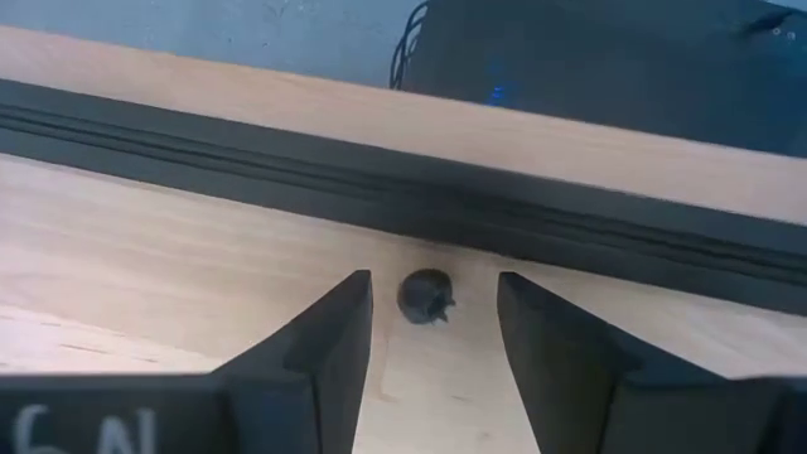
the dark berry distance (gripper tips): 4 mm.
